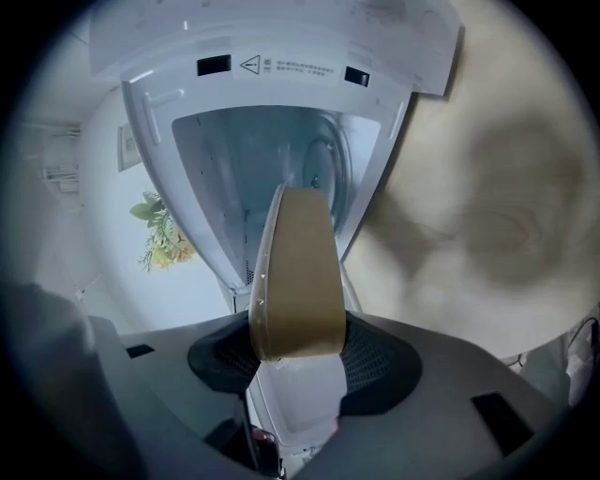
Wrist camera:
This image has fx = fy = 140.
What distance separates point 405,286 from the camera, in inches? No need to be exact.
6 in
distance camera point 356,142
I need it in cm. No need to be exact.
15 cm
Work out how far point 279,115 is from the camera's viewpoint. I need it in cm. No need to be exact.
25 cm
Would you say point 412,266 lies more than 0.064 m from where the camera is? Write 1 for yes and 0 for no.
1
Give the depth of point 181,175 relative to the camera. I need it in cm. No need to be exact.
9 cm
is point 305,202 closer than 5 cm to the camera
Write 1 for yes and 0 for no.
0
